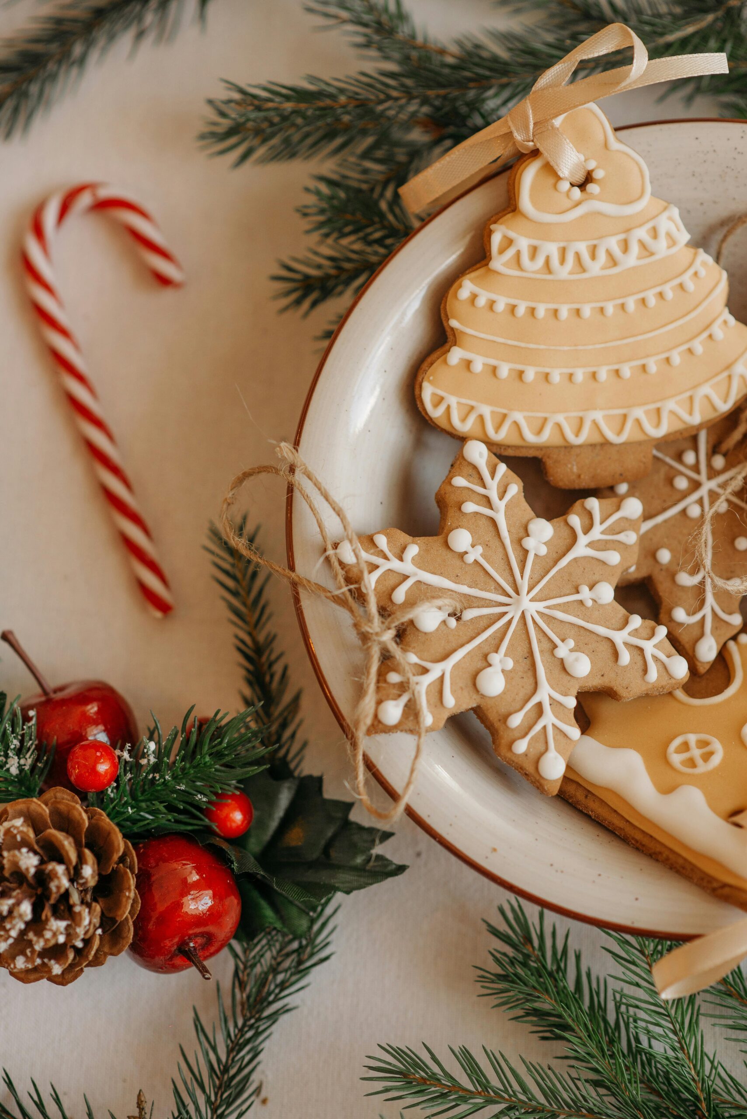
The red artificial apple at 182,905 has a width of 0.04 meters.
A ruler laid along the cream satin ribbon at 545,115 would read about 0.10 meters.
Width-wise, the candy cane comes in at 0.05 meters.
